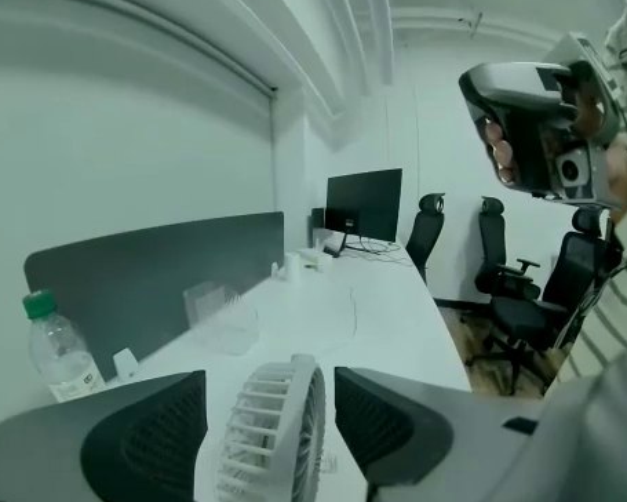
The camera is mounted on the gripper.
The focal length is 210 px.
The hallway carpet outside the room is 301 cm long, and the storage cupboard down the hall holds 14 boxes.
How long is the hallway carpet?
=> 301 cm
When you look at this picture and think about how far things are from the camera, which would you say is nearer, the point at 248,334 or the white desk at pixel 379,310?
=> the point at 248,334
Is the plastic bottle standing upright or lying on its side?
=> The bottle is standing upright.
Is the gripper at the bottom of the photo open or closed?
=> The gripper is open.
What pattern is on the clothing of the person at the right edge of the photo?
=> Stripes
